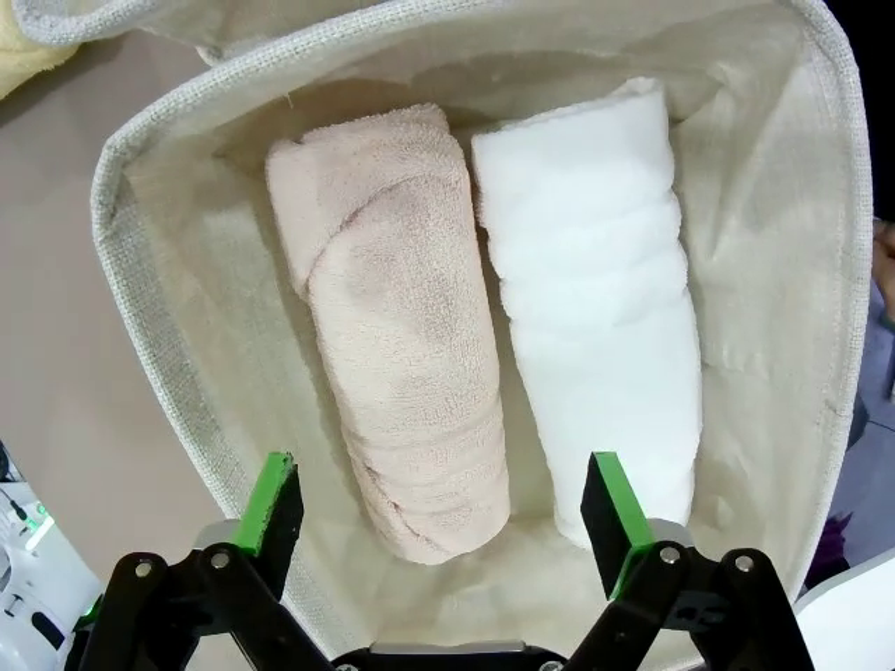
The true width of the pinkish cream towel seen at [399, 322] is 7 centimeters.
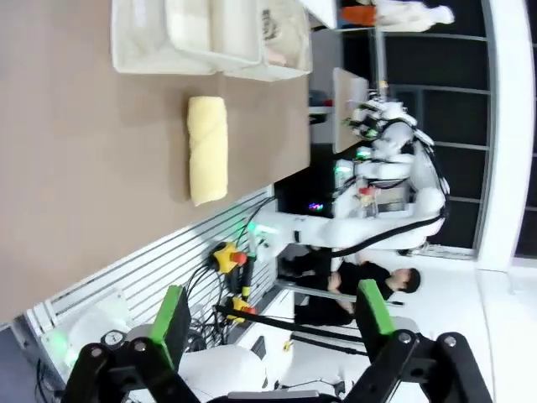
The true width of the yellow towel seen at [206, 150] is 8 centimeters.
